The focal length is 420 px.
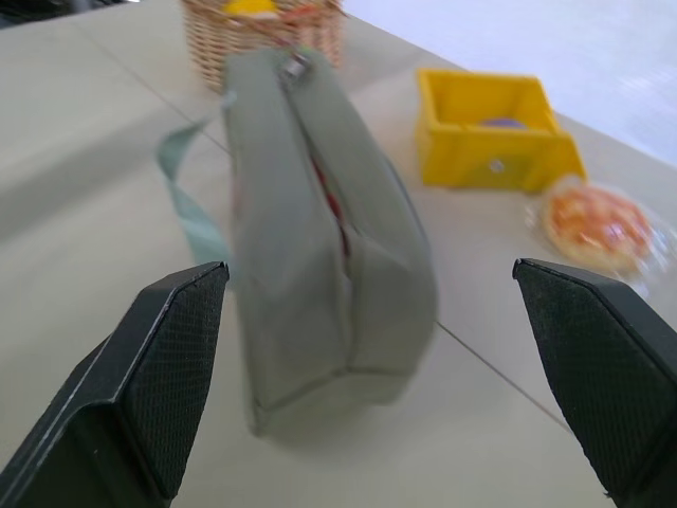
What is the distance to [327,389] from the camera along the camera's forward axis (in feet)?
0.658

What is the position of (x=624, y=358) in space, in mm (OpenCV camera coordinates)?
(45, 16, 64)

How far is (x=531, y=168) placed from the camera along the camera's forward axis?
407 millimetres

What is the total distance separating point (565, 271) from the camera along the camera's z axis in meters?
0.085

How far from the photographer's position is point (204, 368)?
0.275 ft

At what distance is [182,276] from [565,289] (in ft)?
0.251

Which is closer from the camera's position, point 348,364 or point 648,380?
point 648,380

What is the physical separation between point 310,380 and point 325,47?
0.461 meters

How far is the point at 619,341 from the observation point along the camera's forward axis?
0.065 m

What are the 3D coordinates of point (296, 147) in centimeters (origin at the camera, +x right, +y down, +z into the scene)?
(-1.6, -4.7, 18.6)

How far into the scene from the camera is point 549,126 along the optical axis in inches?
16.33

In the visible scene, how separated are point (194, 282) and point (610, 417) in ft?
0.254

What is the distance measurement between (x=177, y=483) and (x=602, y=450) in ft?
0.236

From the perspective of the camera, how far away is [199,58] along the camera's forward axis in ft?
1.665

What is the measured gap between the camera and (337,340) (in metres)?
0.180

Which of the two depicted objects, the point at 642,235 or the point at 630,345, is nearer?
the point at 630,345

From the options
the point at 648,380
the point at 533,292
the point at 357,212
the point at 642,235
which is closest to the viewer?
the point at 648,380

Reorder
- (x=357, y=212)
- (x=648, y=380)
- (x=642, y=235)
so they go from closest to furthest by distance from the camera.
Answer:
1. (x=648, y=380)
2. (x=357, y=212)
3. (x=642, y=235)

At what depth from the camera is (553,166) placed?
16.03 inches

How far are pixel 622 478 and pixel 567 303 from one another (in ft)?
0.098

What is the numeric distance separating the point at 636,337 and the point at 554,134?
38.7cm

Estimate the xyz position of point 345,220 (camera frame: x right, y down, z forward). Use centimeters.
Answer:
(0.5, -1.3, 16.4)

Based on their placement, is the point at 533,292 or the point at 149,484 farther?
the point at 533,292
